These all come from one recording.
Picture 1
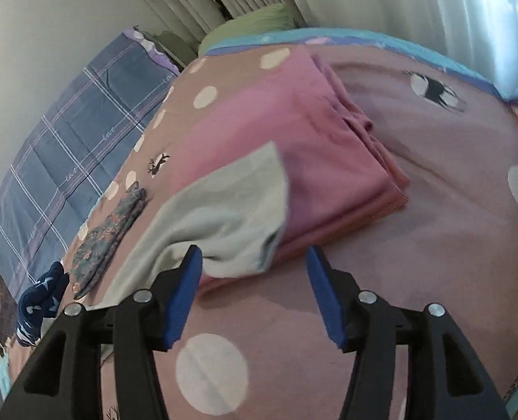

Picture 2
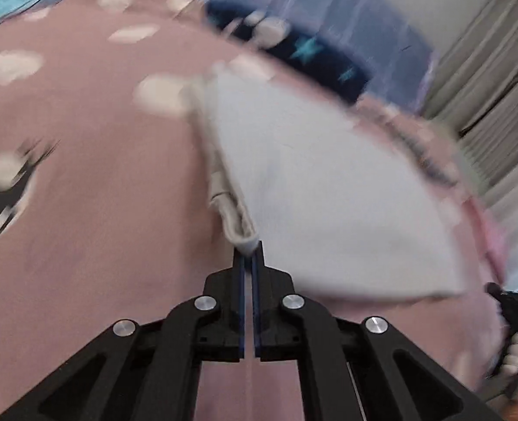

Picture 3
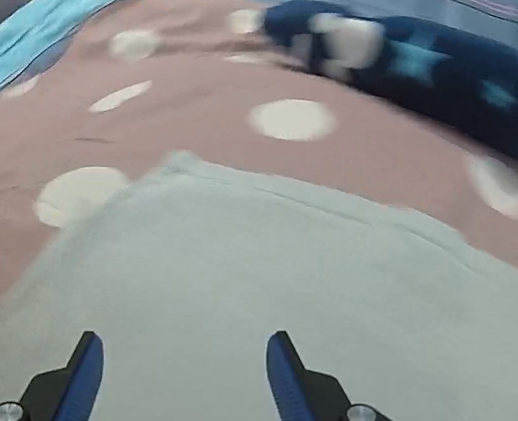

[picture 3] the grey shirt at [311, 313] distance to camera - 21 cm.
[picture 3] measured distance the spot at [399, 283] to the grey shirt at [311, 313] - 6 cm.
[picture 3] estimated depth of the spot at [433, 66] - 34 cm.
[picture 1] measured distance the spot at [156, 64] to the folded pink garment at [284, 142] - 104 cm.
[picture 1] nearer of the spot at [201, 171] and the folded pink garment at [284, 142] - The folded pink garment at [284, 142].
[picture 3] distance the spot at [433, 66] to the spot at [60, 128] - 38 cm.
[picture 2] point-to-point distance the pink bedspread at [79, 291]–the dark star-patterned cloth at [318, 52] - 52 cm.
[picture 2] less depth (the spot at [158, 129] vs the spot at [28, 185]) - The spot at [28, 185].
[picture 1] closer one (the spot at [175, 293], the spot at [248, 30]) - The spot at [175, 293].
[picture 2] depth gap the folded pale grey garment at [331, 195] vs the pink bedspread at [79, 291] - 17 cm.
